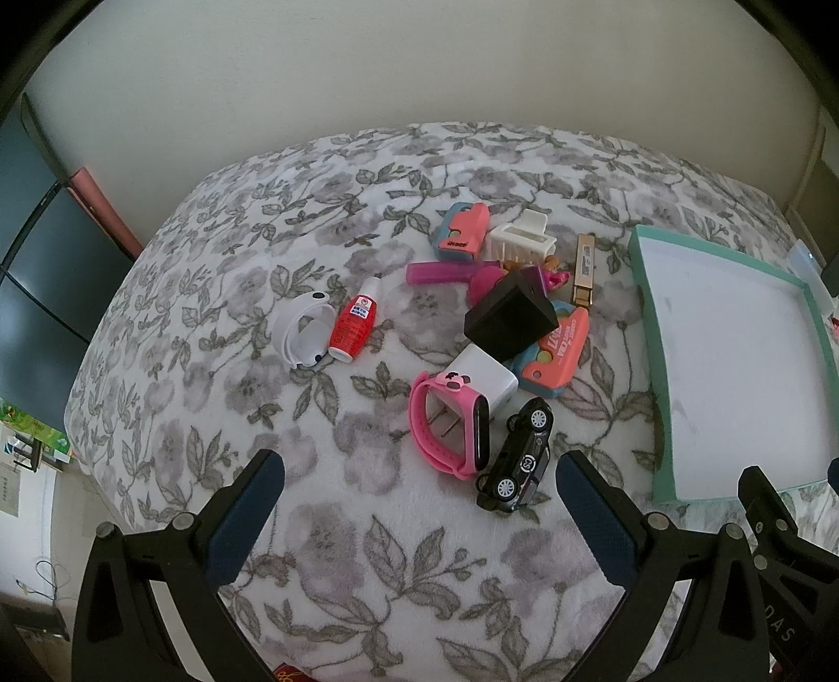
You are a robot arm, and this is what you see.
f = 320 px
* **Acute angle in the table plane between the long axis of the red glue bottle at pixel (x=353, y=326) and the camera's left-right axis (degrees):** 75
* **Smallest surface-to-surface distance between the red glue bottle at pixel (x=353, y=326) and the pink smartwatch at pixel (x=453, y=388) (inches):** 2.4
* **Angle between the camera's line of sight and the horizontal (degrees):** 58
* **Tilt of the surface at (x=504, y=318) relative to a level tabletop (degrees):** 67
